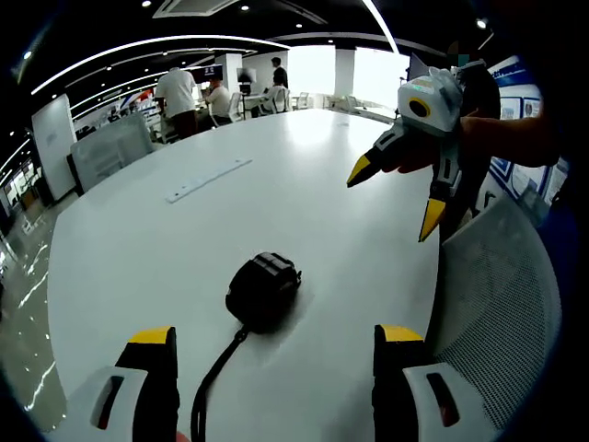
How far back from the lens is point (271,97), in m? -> 2.847 metres.
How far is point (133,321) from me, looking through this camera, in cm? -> 20.0 centimetres.
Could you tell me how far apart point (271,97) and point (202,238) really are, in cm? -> 347.6 centimetres.
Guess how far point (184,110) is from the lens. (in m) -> 1.876 metres.
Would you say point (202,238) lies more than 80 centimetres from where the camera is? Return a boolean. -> False
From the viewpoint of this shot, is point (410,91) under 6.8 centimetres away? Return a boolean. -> False
